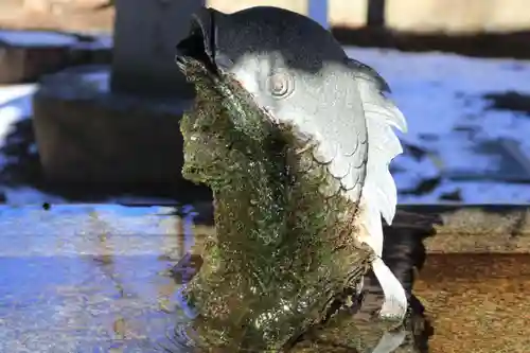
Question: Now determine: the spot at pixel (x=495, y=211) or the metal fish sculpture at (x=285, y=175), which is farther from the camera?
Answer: The spot at pixel (x=495, y=211).

